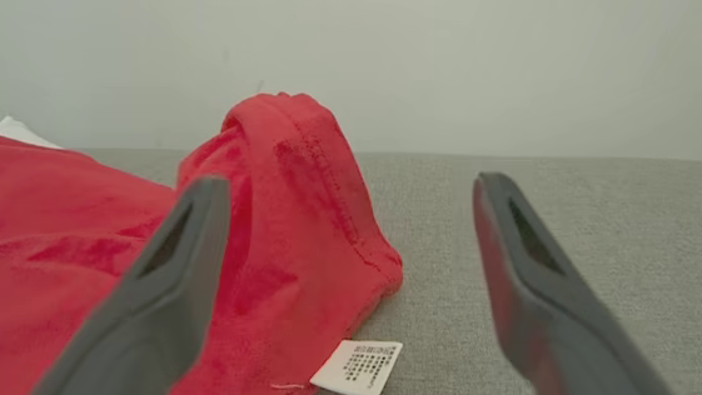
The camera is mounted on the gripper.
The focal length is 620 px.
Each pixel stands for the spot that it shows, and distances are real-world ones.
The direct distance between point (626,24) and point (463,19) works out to sixteen centimetres.
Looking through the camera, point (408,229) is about thirty-seven centimetres away.
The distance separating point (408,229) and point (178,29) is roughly thirty-nine centimetres.
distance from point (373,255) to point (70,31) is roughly fifty centimetres
